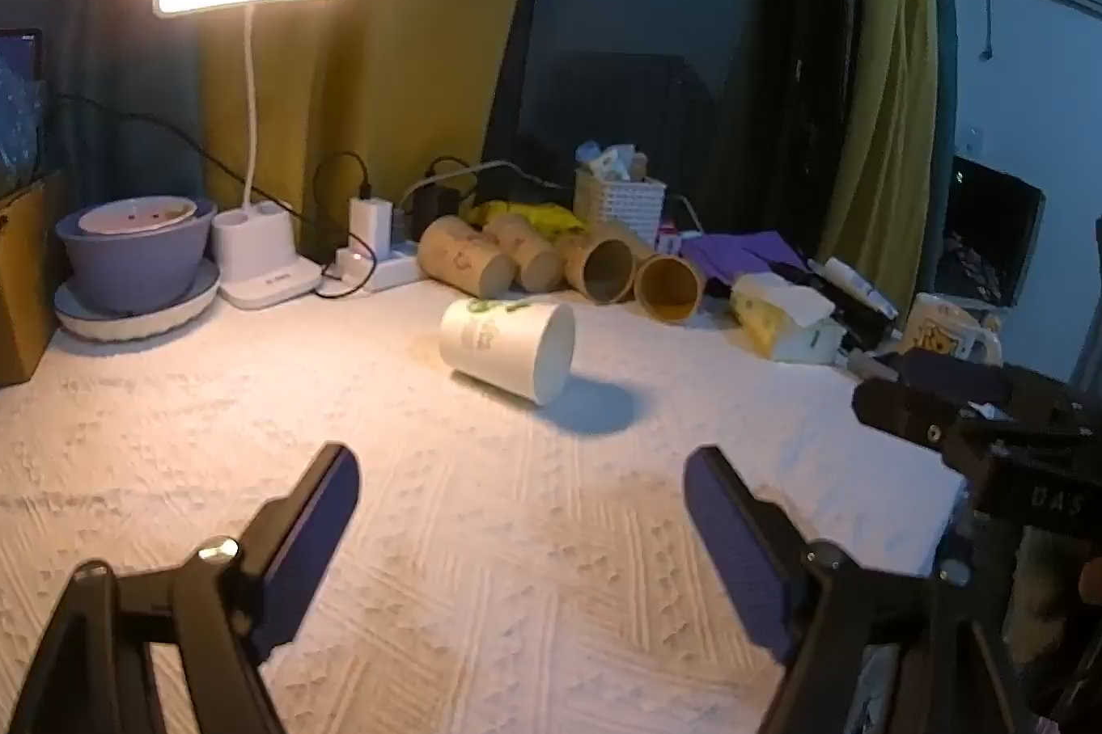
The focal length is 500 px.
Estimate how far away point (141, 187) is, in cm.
38.7
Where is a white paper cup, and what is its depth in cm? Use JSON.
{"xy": [519, 346], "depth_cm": 31.6}
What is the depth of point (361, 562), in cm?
20.1
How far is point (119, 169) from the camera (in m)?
0.369
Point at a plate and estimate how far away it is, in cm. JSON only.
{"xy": [91, 324], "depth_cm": 28.8}
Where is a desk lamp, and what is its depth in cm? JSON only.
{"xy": [262, 270], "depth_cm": 44.5}
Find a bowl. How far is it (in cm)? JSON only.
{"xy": [132, 273], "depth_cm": 31.2}
